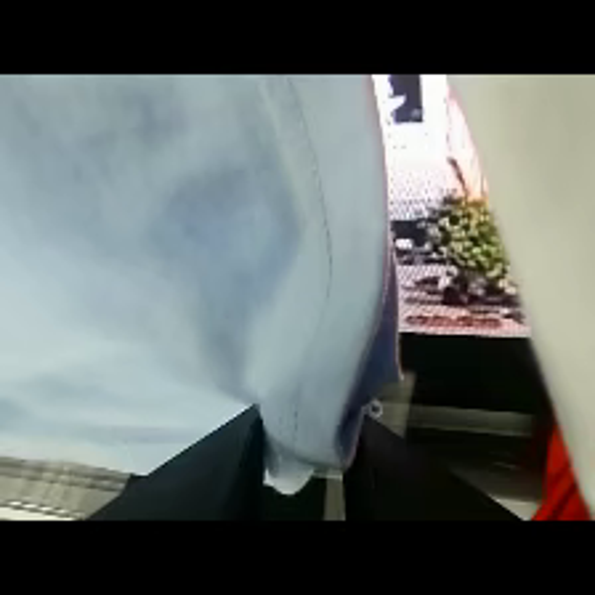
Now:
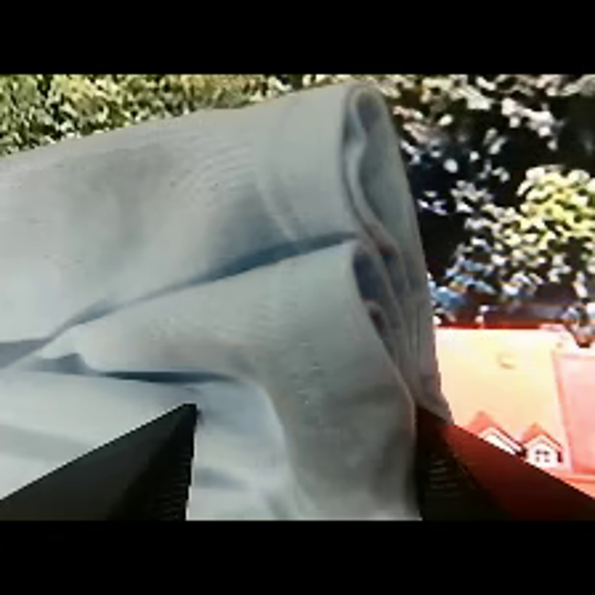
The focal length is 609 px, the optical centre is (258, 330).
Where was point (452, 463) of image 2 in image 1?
on the gripper
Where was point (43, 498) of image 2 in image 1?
on the gripper
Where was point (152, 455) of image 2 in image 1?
on the gripper
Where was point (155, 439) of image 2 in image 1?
on the gripper
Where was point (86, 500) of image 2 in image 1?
on the gripper
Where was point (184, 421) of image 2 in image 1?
on the gripper
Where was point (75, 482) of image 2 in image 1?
on the gripper
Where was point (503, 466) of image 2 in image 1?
on the gripper
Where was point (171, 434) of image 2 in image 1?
on the gripper
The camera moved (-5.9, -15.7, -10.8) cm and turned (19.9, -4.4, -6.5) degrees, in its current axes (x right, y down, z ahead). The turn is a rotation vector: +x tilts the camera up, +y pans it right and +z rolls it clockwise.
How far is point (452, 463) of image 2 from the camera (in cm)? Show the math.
Same point in image 1: it moves with the camera, so can't triangulate
Depth by eye ≈ 13.3 cm
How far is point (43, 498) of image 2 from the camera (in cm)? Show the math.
Same point in image 1: it moves with the camera, so can't triangulate
Depth by eye ≈ 10.9 cm
